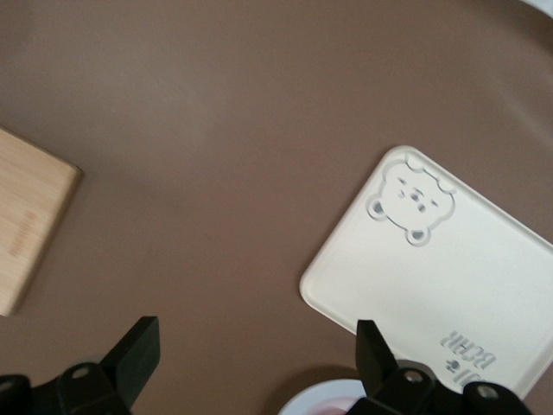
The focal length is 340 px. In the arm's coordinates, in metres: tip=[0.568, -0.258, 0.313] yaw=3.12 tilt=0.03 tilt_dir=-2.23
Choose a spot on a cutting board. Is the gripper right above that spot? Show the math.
Cutting board: at (37, 181)
Going straight down, the gripper lands at: (268, 241)
Error right in the image ≈ -0.316 m
Error up in the image ≈ 0.091 m
Image right, in the arm's axes = (cos(yaw), sin(yaw)) = (cos(3.12), sin(3.12)) = (-1.000, 0.022)
Image up, in the arm's axes = (-sin(yaw), cos(yaw)) = (-0.022, -1.000)
Move = error right × image right + error up × image up = -0.316 × (-1.000, 0.022) + 0.091 × (-0.022, -1.000) = (0.314, -0.098) m
Goal = tip + move = (0.568, -0.258) + (0.314, -0.098) = (0.882, -0.356) m
Length of the move = √(0.314² + (-0.098)²) = 0.329 m
Lined up (within 0.02 m)? 0.329 ≥ 0.02, so no
